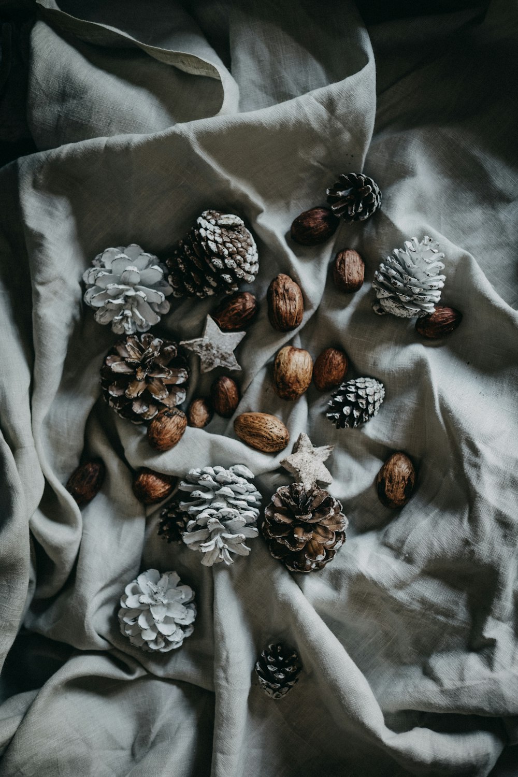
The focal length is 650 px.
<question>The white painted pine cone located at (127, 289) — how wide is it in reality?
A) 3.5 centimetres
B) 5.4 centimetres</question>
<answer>B)</answer>
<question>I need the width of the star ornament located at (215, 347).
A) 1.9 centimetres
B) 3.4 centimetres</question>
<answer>B)</answer>
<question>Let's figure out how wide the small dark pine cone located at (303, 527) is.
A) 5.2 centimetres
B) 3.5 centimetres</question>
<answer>A)</answer>
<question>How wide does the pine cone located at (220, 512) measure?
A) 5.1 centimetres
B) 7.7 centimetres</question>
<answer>A)</answer>
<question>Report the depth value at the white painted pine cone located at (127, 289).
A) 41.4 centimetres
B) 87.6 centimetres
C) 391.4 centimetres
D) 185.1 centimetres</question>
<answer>A)</answer>
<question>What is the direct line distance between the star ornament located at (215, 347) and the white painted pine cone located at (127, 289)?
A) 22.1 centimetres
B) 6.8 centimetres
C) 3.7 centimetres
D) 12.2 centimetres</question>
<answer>B)</answer>
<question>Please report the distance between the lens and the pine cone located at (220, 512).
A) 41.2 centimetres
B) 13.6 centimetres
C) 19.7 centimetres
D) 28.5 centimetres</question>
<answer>A)</answer>
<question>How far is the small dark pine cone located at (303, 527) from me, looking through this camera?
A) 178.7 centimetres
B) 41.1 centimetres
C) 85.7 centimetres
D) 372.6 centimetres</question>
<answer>B)</answer>
